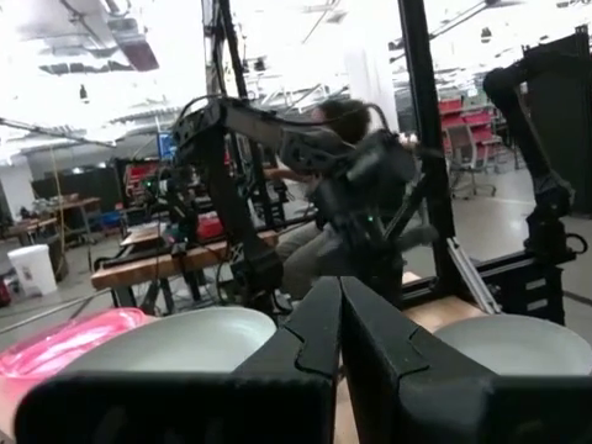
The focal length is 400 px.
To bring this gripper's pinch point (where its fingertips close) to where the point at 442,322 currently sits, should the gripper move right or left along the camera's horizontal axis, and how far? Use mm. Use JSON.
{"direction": "right", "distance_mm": 232}

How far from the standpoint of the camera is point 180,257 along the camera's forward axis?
166.5cm

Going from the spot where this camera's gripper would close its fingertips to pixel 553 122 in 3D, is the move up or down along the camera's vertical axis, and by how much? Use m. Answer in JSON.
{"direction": "up", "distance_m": 1.026}

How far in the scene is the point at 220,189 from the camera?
688mm

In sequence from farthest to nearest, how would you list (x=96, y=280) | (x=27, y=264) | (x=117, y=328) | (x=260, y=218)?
1. (x=27, y=264)
2. (x=260, y=218)
3. (x=96, y=280)
4. (x=117, y=328)

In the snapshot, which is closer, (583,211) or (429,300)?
(429,300)

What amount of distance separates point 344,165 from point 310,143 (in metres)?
0.06

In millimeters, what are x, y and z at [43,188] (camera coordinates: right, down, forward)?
(-3096, -416, 4944)

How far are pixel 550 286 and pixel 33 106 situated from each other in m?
5.54

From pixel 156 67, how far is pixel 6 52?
1545mm

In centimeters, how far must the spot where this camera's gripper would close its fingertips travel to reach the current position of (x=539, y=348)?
53.4

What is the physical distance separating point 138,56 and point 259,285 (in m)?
4.95

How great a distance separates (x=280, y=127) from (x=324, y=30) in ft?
16.38

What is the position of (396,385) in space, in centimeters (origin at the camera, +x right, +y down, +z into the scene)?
(1.5, 2.5, 5.9)

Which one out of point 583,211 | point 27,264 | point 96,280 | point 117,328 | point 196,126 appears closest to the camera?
point 117,328

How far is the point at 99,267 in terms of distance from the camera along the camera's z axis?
1.73 metres

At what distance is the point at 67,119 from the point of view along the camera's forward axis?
4854mm

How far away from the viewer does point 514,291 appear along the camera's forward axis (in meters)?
0.76

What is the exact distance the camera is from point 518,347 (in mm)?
538

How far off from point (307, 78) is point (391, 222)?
4.72 metres

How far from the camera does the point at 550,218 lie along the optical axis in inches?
30.30

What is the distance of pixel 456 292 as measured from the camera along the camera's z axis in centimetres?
73.6

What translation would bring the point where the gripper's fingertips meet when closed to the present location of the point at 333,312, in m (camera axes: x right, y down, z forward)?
(-0.005, -0.002, -0.028)

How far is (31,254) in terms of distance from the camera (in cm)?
460.7

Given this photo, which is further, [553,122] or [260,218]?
[553,122]

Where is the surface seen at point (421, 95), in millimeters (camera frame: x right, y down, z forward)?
(219, -221, 691)
